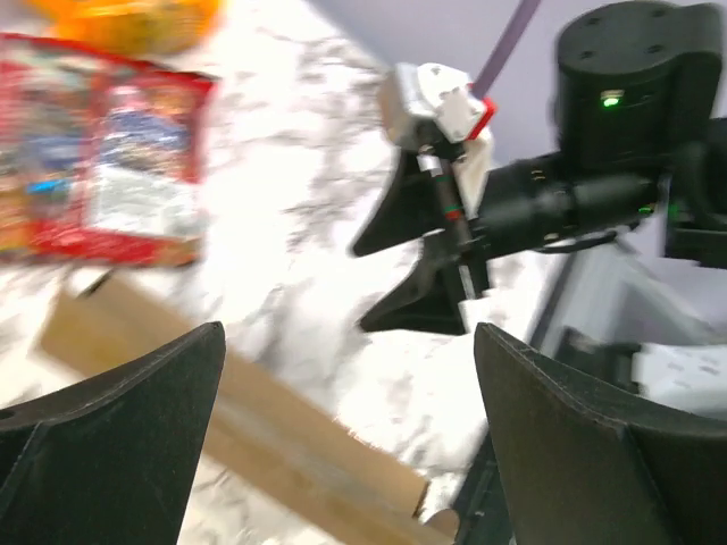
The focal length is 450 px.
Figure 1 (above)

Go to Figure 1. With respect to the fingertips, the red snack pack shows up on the left side of the frame.
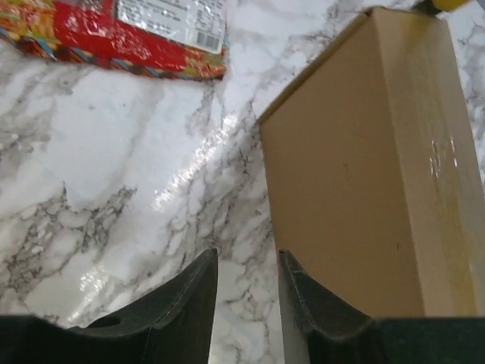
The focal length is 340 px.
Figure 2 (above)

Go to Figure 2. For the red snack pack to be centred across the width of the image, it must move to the right.
